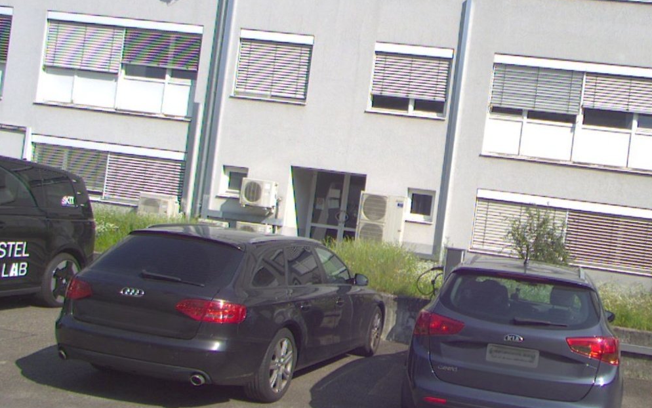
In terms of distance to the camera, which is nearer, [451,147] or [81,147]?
[451,147]

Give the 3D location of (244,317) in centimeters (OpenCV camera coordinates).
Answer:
(-62, 86, 526)

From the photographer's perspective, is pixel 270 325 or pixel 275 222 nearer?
pixel 270 325

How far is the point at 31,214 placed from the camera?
8.89 metres

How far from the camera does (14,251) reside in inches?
341

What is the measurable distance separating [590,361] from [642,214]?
10.8 m

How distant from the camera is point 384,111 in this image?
51.7 feet

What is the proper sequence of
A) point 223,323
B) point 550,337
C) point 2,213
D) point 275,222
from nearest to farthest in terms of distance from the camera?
1. point 550,337
2. point 223,323
3. point 2,213
4. point 275,222

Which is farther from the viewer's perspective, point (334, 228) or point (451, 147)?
point (334, 228)

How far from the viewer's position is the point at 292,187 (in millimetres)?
16457

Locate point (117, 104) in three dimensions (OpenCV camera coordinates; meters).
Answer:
(-5.13, -2.38, 17.87)

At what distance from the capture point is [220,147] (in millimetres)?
16789

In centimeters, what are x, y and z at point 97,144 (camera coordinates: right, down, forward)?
(-561, -138, 1779)

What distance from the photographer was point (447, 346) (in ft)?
15.2

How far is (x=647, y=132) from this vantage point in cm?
1386

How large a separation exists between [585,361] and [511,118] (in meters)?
11.3

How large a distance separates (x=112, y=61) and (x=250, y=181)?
4.97 metres

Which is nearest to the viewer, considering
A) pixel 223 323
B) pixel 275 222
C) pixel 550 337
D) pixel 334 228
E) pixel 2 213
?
pixel 550 337

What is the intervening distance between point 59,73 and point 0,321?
11420mm

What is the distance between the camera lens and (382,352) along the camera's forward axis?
8558mm

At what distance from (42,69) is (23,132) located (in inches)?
64.1

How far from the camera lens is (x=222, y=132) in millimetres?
16803

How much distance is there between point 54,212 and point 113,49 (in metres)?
9.48
